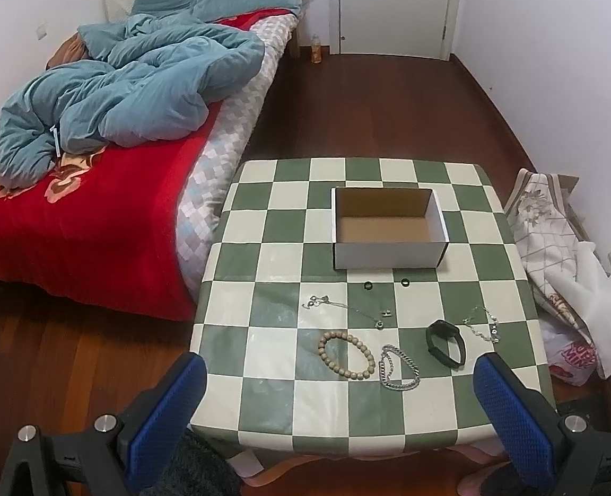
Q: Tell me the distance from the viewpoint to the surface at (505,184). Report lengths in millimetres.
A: 1287 mm
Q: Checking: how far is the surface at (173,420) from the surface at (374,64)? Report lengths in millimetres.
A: 2522 mm
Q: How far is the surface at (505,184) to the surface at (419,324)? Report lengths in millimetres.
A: 1185 mm
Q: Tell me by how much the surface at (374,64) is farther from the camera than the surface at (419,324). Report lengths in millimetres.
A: 1631 mm
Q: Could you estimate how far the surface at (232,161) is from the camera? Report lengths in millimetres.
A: 790 mm
